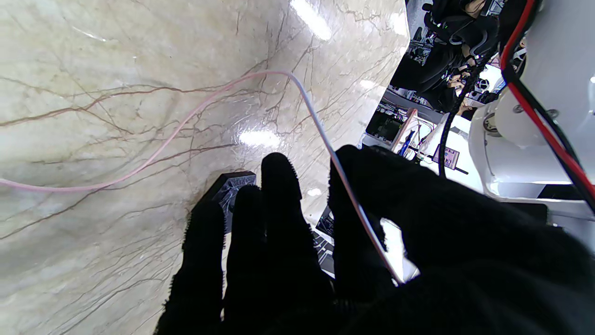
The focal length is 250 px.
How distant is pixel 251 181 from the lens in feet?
1.051

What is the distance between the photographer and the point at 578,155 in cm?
15.8

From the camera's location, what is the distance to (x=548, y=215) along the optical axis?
0.157 metres

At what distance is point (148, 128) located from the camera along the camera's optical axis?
184 mm

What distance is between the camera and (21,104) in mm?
121

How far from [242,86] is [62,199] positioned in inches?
6.33

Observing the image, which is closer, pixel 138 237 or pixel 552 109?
pixel 552 109

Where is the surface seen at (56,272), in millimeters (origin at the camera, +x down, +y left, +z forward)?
(75, 171, 178)

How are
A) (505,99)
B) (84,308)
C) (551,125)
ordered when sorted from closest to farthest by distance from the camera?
(551,125) < (505,99) < (84,308)

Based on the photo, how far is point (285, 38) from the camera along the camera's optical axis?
0.261 metres

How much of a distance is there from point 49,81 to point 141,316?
0.274m

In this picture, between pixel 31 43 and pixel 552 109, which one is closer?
pixel 31 43

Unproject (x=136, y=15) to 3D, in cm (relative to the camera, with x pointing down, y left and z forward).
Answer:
(-8.7, 9.2, 14.3)

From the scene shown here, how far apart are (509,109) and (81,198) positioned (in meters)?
0.307

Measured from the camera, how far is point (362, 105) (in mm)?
610

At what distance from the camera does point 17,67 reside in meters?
0.114

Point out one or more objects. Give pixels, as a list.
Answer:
- thin pink-white cable [311,107]

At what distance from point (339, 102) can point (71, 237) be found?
41.9 cm
